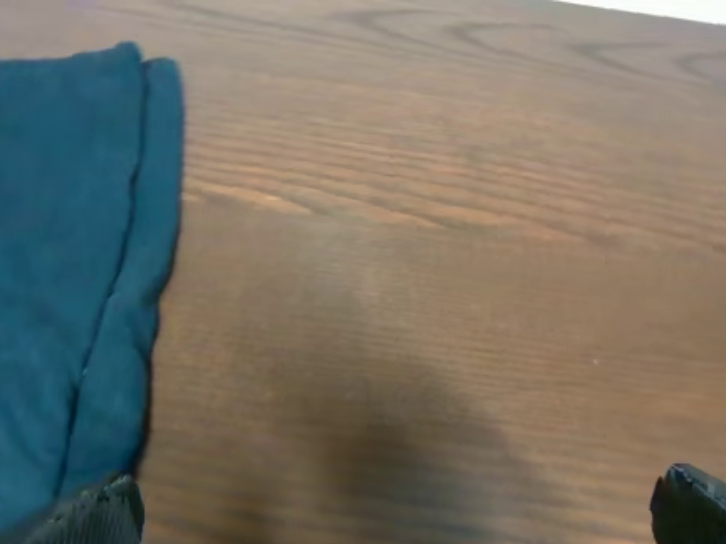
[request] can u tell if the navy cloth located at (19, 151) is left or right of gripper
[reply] left
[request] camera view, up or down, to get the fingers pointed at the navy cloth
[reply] up
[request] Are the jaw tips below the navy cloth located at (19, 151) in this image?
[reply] yes
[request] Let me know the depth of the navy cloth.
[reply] 0.298m
